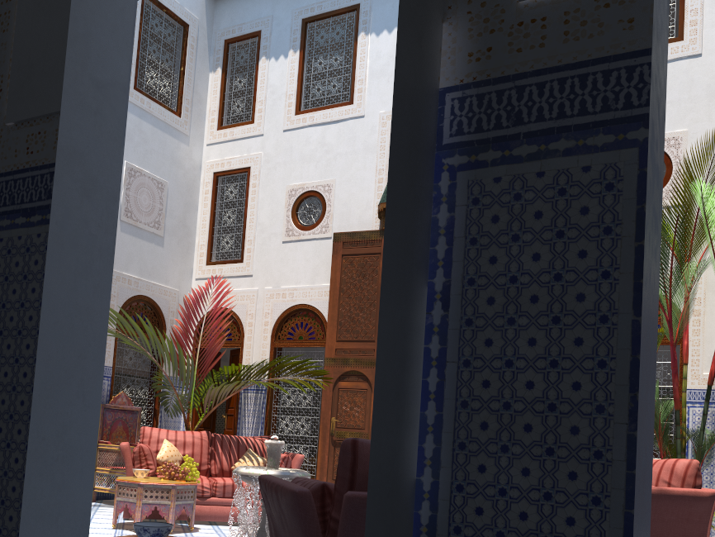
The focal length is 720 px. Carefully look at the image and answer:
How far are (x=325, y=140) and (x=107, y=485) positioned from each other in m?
3.70

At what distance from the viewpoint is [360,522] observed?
5.38 feet

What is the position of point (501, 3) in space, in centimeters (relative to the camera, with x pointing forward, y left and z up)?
(112, -21, 37)

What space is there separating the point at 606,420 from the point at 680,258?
3.80m

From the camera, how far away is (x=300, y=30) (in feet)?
24.7

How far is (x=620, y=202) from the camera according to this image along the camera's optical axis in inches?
37.9

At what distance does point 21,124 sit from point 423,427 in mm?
1146

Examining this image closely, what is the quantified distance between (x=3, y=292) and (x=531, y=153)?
1120 millimetres

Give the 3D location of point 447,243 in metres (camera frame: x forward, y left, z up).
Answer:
(1.06, -0.13, 0.03)

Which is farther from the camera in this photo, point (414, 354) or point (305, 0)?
point (305, 0)

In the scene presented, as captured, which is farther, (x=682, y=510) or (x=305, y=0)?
(x=305, y=0)

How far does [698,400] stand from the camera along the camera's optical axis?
4.99 metres

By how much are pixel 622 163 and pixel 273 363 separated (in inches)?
199

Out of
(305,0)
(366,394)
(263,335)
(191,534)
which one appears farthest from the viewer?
(305,0)

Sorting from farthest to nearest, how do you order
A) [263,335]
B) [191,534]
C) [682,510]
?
[263,335], [191,534], [682,510]

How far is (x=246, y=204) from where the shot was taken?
737cm

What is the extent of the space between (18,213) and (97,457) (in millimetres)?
5049

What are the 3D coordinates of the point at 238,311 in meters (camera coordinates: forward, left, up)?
(7.11, 1.17, -0.42)

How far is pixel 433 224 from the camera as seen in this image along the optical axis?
1085mm

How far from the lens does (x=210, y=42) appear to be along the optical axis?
8.07 metres

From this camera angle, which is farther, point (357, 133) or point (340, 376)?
point (357, 133)

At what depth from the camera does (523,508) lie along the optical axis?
92 centimetres

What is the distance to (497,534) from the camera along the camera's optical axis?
0.92 m
